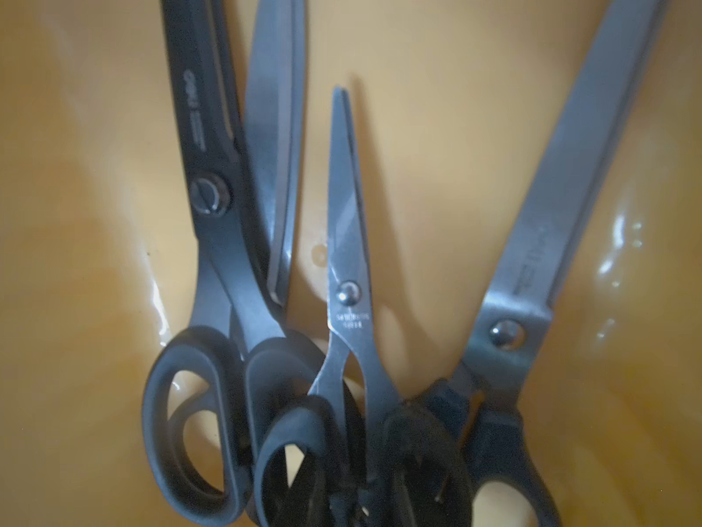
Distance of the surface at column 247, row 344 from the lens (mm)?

It's roughly 98 mm from the lens.

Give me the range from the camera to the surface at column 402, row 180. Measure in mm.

85 mm or so.

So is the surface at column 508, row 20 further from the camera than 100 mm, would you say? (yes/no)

No

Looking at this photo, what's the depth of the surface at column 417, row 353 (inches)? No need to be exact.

Around 4 in.

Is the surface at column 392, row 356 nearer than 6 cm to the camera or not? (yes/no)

No

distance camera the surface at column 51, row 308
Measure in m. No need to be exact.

It's about 0.10 m away.

